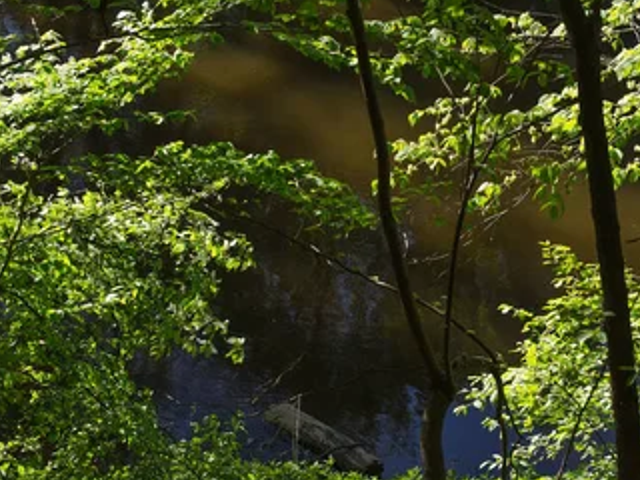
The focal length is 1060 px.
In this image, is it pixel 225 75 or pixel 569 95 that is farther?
pixel 225 75

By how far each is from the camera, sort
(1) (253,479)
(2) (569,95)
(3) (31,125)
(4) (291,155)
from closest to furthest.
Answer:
1. (2) (569,95)
2. (3) (31,125)
3. (1) (253,479)
4. (4) (291,155)

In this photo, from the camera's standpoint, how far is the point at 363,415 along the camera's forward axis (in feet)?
36.3

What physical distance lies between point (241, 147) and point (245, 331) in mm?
4159

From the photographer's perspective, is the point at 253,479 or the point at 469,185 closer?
the point at 469,185

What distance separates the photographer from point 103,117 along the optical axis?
6.41 meters

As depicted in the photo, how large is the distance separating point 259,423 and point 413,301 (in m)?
7.58

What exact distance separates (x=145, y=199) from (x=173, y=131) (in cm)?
1041

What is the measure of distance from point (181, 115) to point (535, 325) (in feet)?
8.38

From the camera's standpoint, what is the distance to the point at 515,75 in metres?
3.64

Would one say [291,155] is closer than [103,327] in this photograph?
No

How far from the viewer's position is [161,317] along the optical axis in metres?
6.45

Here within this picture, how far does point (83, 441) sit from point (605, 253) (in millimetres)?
4423

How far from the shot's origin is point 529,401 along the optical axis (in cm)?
599

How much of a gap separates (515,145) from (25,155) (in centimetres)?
307

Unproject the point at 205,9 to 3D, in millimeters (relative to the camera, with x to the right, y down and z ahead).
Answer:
(-600, -1207, 5525)

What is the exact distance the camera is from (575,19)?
9.21 feet

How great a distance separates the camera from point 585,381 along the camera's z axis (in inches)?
215

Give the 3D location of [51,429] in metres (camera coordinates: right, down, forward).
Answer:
(-1.56, 1.09, 6.25)

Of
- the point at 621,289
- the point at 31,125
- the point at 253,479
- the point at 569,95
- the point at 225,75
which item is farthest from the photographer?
the point at 225,75

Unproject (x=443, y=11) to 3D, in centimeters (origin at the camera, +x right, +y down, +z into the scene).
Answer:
(47, -87, 399)

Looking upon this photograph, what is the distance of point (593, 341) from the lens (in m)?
3.64

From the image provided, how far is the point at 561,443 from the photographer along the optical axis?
665 centimetres
